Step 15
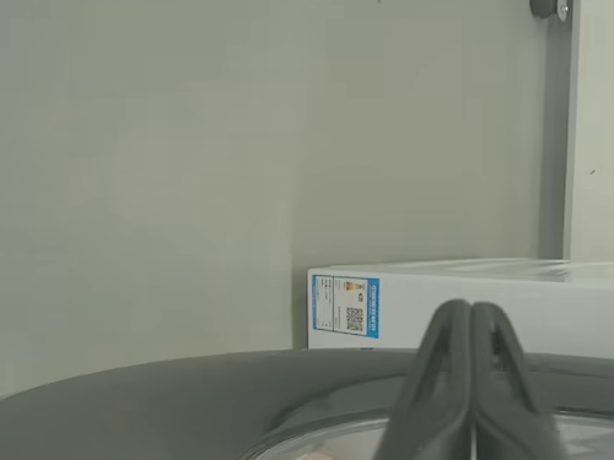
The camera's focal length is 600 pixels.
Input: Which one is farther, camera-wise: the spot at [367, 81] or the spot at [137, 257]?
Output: Farther: the spot at [367, 81]
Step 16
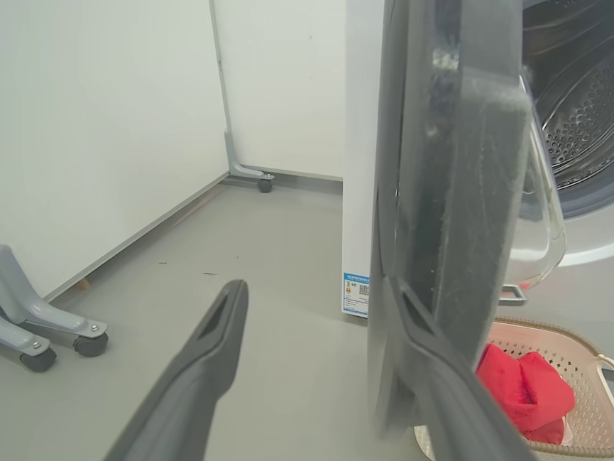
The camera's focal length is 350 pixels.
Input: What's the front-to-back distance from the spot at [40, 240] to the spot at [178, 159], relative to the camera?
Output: The spot at [178, 159] sits 13.5 inches further back.
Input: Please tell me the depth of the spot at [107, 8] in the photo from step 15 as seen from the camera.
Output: Somewhere near 20.8 inches.
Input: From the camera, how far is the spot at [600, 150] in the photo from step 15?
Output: The camera is 36.6 inches from the spot at [600, 150] in the photo from step 15.
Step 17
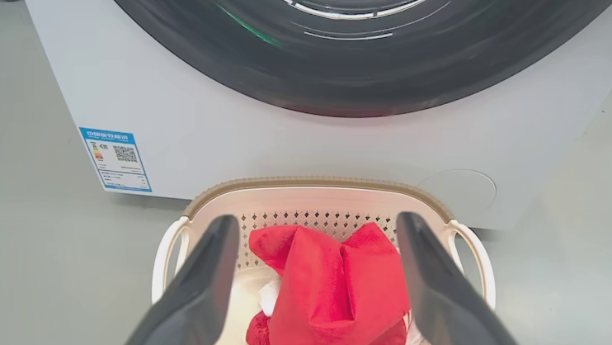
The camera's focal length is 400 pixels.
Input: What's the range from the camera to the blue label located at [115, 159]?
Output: Roughly 19.6 inches.
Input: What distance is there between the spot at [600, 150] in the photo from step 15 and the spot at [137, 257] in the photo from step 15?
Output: It's about 29.2 inches.
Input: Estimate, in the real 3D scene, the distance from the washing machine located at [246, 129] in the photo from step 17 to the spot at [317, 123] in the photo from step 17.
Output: Just about 3.1 inches.
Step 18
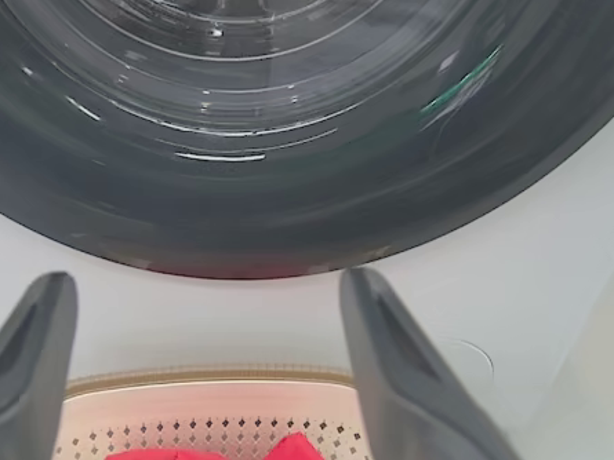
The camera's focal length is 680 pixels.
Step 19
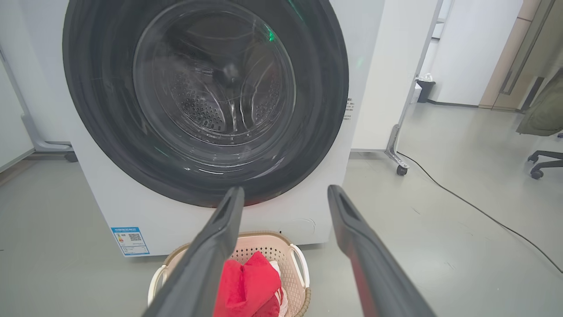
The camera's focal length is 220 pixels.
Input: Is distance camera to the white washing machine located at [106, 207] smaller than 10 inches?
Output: no
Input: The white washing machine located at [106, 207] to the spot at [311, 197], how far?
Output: roughly 18.8 inches
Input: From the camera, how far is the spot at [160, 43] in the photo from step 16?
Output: The spot at [160, 43] in the photo from step 16 sits about 37.9 inches away.
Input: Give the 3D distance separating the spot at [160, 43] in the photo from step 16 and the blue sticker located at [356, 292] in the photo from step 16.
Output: Straight line: 33.5 inches.
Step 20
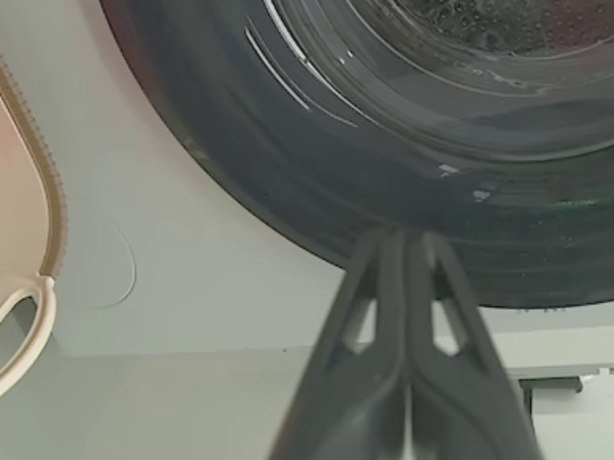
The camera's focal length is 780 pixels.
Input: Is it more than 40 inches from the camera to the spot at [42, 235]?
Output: no
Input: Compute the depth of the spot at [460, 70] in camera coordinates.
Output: 18.7 inches or so.
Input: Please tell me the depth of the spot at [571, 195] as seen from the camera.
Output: The depth is 18.1 inches.
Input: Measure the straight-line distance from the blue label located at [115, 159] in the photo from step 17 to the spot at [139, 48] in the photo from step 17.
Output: approx 6.8 inches
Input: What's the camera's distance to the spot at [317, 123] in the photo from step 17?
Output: Close to 17.3 inches.
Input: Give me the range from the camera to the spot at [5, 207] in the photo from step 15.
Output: 19.8 inches or so.
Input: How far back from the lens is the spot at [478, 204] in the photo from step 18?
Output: Maybe 15.5 inches.
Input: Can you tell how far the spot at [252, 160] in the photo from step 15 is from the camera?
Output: That's 24.9 inches.
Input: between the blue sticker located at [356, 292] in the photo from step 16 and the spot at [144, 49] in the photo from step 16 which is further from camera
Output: That's the spot at [144, 49] in the photo from step 16.
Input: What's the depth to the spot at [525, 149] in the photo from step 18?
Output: 15.0 inches from the camera.
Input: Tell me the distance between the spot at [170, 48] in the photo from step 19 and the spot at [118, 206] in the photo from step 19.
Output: Best guess: 14.0 inches.
